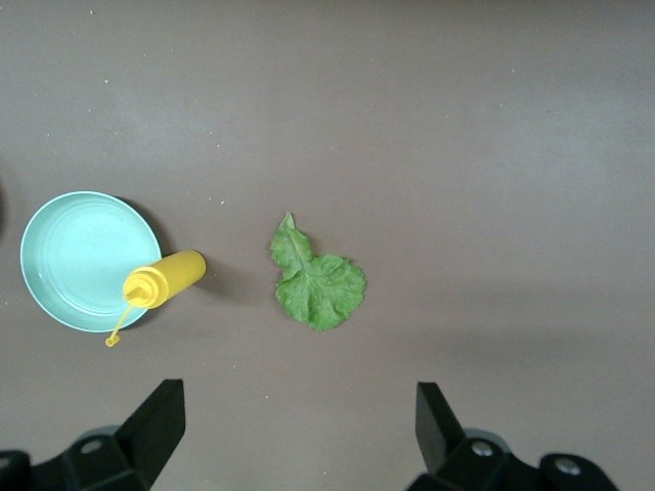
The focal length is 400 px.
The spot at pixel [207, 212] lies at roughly 554 millimetres from the camera.
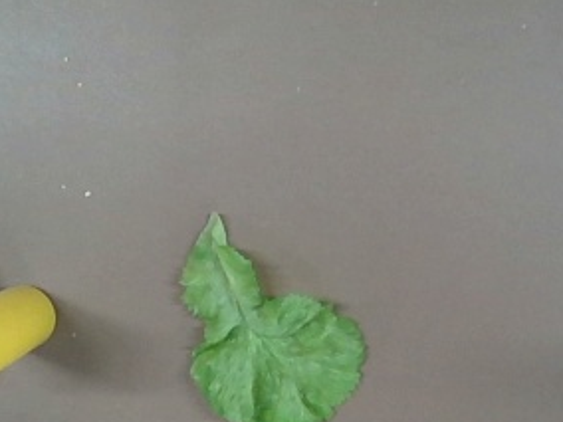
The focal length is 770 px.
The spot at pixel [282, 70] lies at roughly 546 millimetres from the camera.
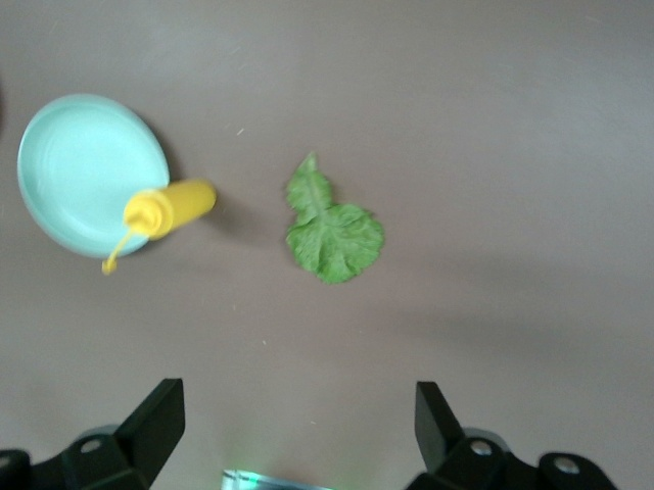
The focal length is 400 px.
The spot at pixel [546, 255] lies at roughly 512 millimetres from the camera.
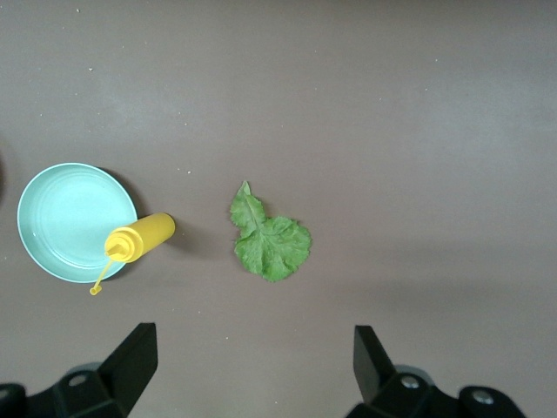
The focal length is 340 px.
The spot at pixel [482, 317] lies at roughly 573 millimetres from the camera.
